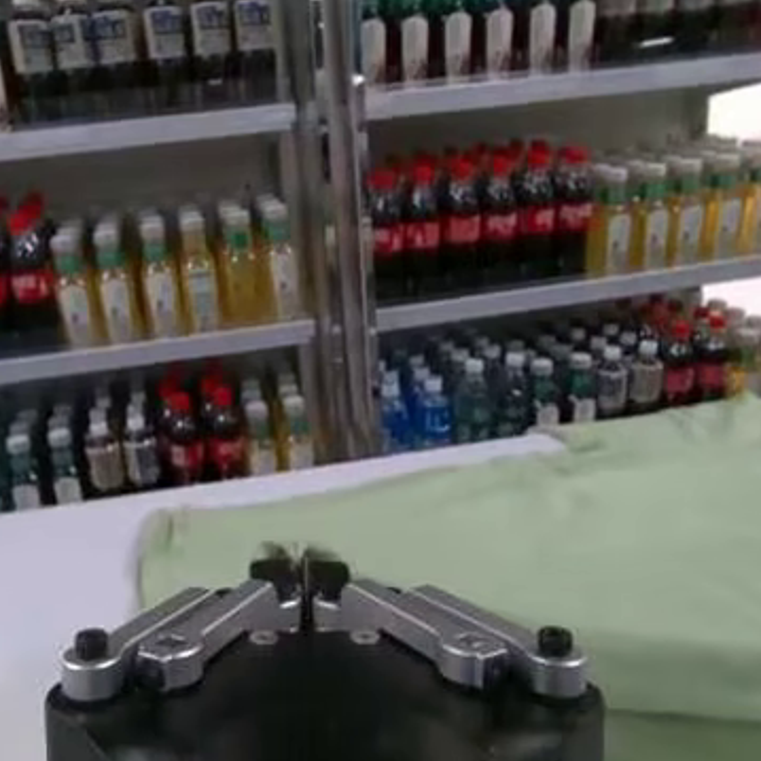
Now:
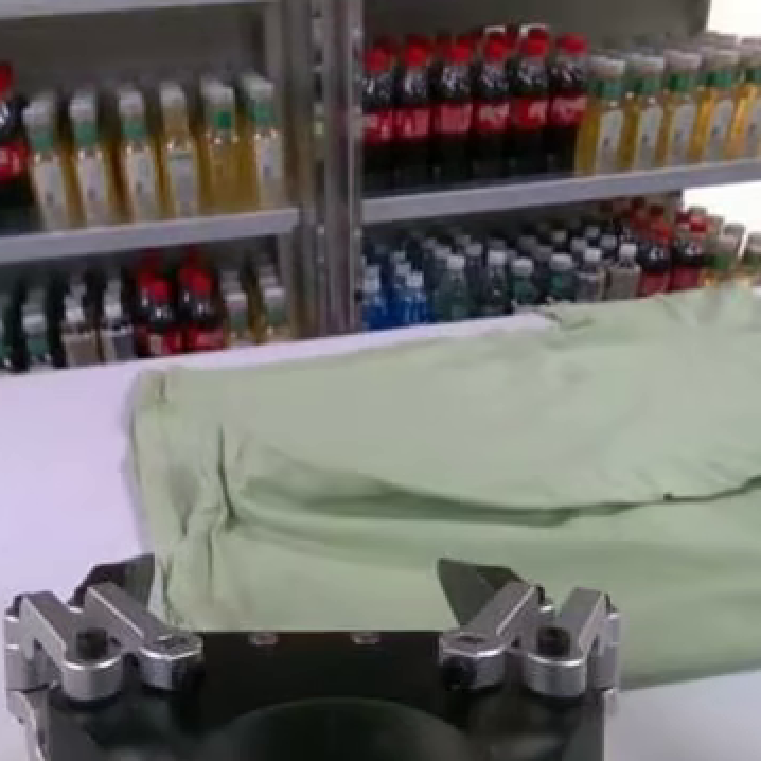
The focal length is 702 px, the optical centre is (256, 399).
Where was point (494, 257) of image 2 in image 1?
[513, 359]
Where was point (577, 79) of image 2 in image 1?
[581, 187]
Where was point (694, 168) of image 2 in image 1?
[706, 265]
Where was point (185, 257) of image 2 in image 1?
[207, 368]
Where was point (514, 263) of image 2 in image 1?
[533, 364]
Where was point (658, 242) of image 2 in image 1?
[678, 338]
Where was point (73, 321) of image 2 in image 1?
[97, 434]
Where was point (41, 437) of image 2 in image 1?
[47, 578]
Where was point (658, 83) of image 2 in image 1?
[662, 187]
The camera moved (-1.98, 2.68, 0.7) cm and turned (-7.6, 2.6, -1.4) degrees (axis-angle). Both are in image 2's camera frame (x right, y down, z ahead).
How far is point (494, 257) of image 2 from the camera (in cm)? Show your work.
In image 1: (513, 359)
Lens distortion: small
Corrected for the turn = (513, 359) rotated by (7.6, -2.6, 1.4) degrees = (483, 272)
Parallax in y = 272 - 257 = 15 px
Pixels from centre = 272 - 399 = -127 px
Depth = (focal length * move down - pixels from centre * move ahead) / parallax = (702 * 2.68 - (-127) * 0.7) / 15 = (1881.36 - (-88.9)) / 15 = 1970.26 / 15 = 131.4 cm
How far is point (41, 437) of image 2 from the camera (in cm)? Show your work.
In image 1: (47, 578)
Lens distortion: small
Corrected for the turn = (47, 578) rotated by (7.6, -2.6, 1.4) degrees = (14, 478)
Parallax in y = 478 - 437 = 41 px
Pixels from centre = 478 - 399 = 79 px
Depth = (focal length * move down - pixels from centre * move ahead) / parallax = (702 * 2.68 - 79 * 0.7) / 41 = (1881.36 - 55.3) / 41 = 1826.06 / 41 = 44.5 cm
